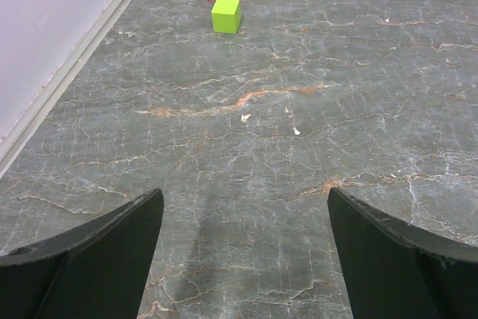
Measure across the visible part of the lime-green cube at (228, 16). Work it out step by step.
Actual span: about 3.0 cm
Edge pixels: (212, 16), (240, 16)
Span in the image = 240 - 212 = 28 px
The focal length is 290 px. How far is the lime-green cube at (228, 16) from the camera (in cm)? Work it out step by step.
Depth = focal length * actual span / span in the image = 290 * 3.0 / 28 = 31.1 cm
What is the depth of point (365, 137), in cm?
24.5
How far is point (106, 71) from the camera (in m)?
0.29
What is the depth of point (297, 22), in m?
0.32
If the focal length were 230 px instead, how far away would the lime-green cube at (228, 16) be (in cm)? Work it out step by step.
Depth = focal length * actual span / span in the image = 230 * 3.0 / 28 = 24.6 cm
